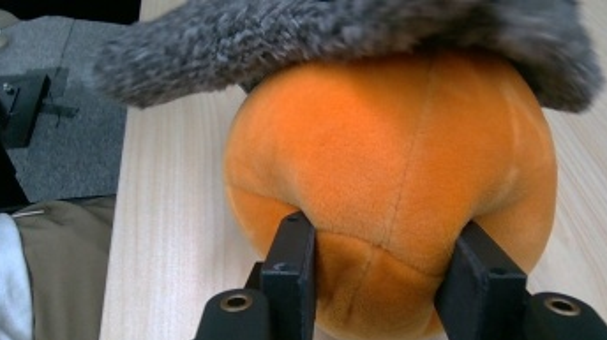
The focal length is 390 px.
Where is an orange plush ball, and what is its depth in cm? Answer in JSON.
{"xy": [394, 177], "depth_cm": 8.2}
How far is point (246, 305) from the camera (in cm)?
6.7
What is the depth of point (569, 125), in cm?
29.3
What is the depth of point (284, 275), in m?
0.070
